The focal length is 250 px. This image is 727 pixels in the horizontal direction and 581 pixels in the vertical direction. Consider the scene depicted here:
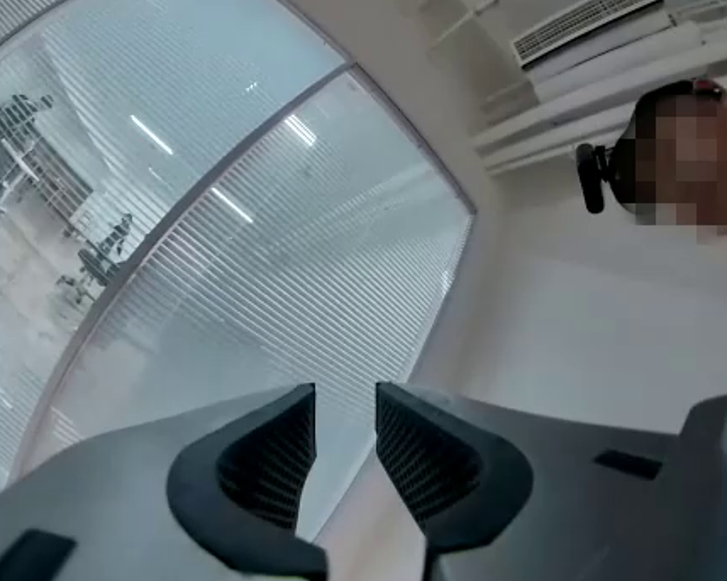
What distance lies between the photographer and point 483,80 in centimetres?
131.1

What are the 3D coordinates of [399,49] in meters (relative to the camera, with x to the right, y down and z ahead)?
(0.202, -1.191, 0.954)

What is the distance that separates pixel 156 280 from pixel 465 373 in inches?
48.45

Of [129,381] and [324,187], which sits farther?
[324,187]

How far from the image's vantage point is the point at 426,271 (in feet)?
3.449

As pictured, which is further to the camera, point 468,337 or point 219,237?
point 468,337

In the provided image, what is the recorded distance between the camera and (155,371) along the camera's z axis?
525 millimetres

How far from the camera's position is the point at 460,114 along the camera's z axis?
1.209 m

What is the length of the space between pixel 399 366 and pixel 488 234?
0.883m

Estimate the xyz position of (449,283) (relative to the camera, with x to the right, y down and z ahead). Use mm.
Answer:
(392, -27, 1138)

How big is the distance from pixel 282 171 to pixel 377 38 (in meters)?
0.910

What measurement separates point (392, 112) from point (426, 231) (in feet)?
1.771

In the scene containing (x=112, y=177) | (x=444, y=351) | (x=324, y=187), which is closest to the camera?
(x=112, y=177)

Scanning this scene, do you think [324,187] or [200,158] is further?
[324,187]

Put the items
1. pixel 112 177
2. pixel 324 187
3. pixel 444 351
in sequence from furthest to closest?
pixel 444 351 > pixel 324 187 > pixel 112 177

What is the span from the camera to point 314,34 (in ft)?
2.380

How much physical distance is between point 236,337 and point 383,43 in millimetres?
1412

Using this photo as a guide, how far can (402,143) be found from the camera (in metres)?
0.980

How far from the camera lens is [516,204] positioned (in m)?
1.467

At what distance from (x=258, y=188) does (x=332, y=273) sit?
0.347 m

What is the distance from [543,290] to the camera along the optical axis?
42.28 inches

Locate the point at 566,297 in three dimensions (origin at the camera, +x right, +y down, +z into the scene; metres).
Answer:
(0.884, 0.049, 0.969)

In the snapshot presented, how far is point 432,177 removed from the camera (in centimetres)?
108.4
